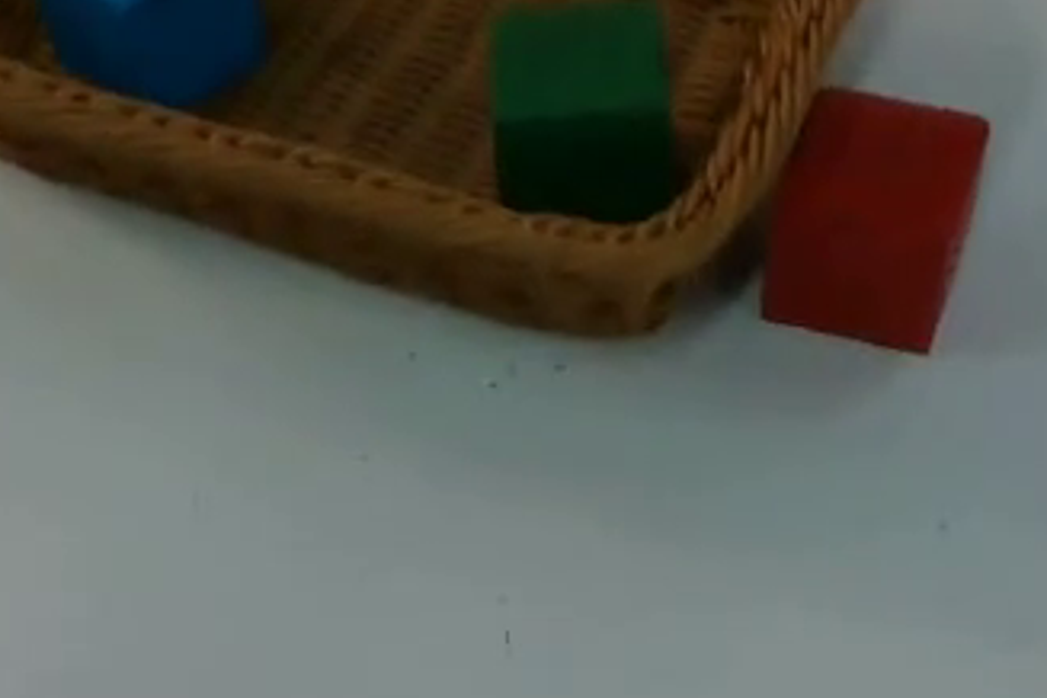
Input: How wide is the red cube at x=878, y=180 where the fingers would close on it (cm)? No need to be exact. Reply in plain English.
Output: In reality, the red cube at x=878, y=180 is 5cm wide.
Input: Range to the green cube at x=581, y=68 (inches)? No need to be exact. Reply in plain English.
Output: The green cube at x=581, y=68 appears at a camera distance of 21in.
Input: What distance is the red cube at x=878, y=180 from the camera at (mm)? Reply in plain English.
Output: From the viewpoint of this photo, the red cube at x=878, y=180 is 524mm away.
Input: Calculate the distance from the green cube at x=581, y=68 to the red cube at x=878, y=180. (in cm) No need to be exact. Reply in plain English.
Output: The real-world distance between the green cube at x=581, y=68 and the red cube at x=878, y=180 is approximately 9cm.
